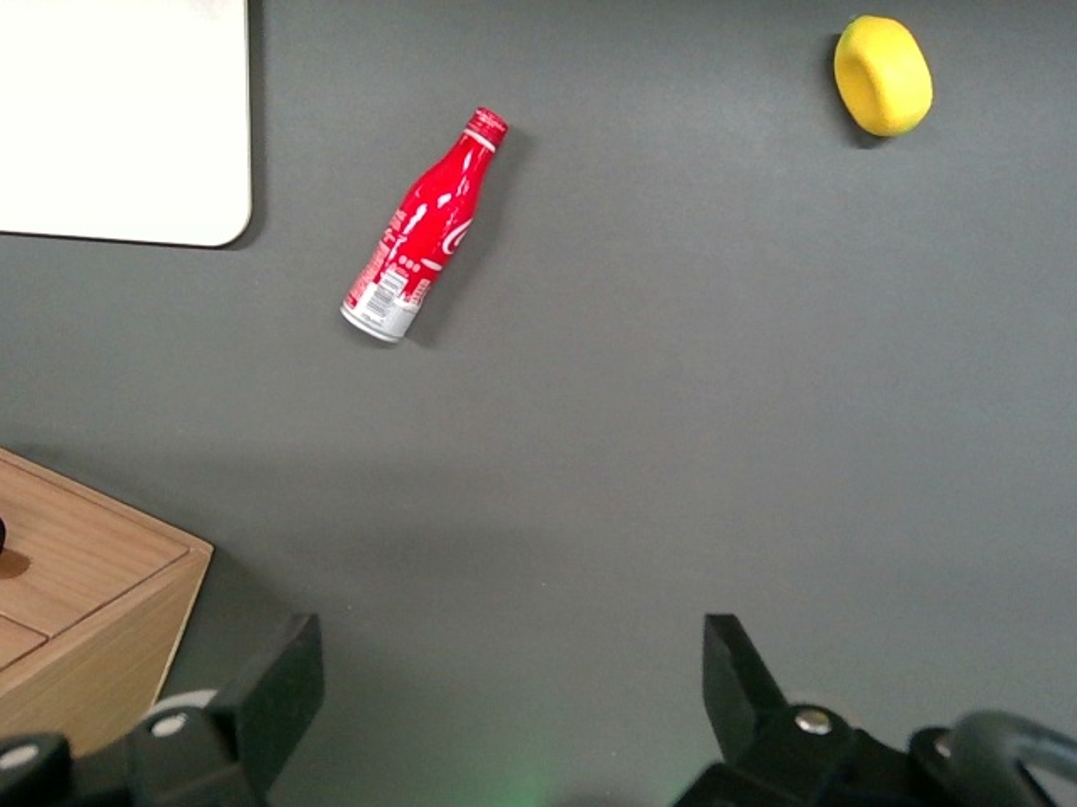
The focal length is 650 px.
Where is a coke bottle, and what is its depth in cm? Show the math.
Position in the image: (424, 227)
Endpoints: (363, 332), (495, 115)
Apparent size = sqrt((495 - 363)^2 + (332 - 115)^2) = 254 px
Real size ≈ 19.0 cm
Distance = focal length * real size / apparent size = 650 * 19.0 / 254 = 48.6 cm
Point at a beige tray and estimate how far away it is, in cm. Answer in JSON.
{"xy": [122, 118], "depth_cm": 51.6}
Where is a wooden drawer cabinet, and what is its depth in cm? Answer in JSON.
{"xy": [76, 589], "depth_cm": 45.9}
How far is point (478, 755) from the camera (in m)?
0.610
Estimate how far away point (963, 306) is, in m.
0.519
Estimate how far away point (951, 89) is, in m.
0.491
